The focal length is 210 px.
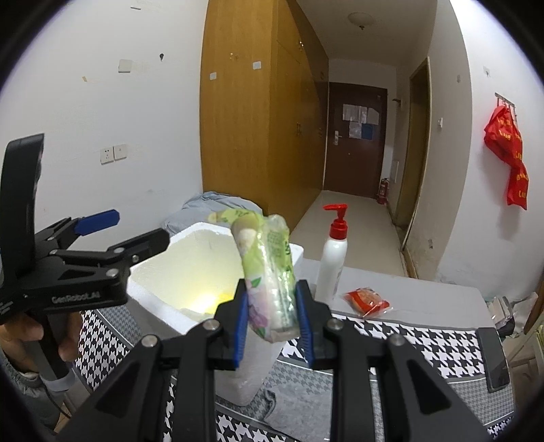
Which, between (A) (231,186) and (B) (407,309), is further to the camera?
(A) (231,186)

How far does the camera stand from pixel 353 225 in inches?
95.29

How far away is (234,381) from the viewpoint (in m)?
0.15

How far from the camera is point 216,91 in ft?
4.01

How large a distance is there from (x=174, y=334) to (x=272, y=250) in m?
0.12

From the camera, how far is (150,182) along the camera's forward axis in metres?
1.12

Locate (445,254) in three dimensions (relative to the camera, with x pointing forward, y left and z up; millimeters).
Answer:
(978, -1104, -143)

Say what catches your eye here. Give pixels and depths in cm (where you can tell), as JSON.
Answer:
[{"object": "dark phone", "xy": [495, 357]}, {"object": "green tissue pack", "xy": [269, 272], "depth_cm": 10.9}, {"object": "red snack packet", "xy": [367, 301], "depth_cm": 34.7}, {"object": "white pump bottle", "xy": [331, 258], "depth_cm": 30.6}]

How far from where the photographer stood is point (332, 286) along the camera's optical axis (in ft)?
1.07

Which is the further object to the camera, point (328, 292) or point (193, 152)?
point (193, 152)

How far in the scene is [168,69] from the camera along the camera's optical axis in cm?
92.3

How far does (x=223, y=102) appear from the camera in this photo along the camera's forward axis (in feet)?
4.08

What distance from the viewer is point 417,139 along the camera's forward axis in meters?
1.88

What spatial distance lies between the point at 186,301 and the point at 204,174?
4.773ft

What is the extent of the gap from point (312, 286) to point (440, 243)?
1222 mm

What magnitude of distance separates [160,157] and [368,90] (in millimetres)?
3389

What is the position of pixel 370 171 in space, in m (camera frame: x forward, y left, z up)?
(3.279, -1.730, 1.059)

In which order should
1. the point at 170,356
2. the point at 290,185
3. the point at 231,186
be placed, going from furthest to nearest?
the point at 290,185
the point at 231,186
the point at 170,356
